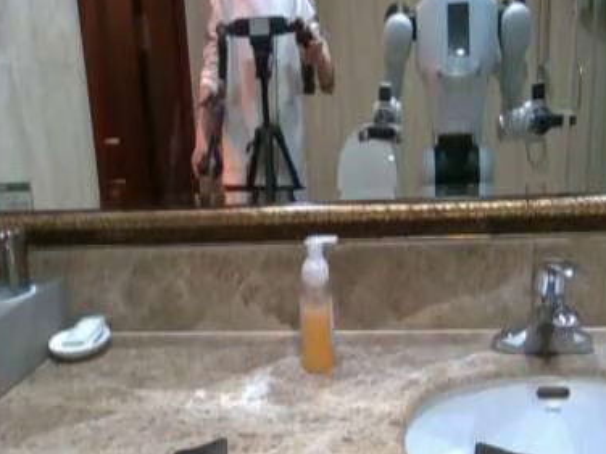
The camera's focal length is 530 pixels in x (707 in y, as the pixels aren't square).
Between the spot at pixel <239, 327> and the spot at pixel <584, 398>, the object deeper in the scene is the spot at pixel <239, 327>.
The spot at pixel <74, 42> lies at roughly 1.55 meters from the camera.
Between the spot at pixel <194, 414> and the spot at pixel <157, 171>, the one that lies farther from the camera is the spot at pixel <157, 171>.
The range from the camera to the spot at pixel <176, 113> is 2.32 meters.
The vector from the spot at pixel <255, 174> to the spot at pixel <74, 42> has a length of 0.59 meters.
